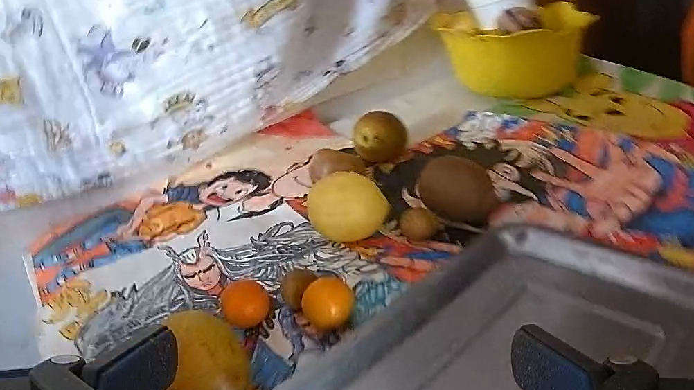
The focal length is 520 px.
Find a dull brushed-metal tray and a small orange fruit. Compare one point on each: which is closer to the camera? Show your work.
Dull brushed-metal tray: pixel (420, 388), depth ≈ 26.8 cm
Small orange fruit: pixel (328, 300), depth ≈ 31.7 cm
Depths: 26.8 < 31.7
Closer: dull brushed-metal tray
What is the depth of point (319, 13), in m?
0.573
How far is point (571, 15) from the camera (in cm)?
62.3
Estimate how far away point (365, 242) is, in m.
0.403
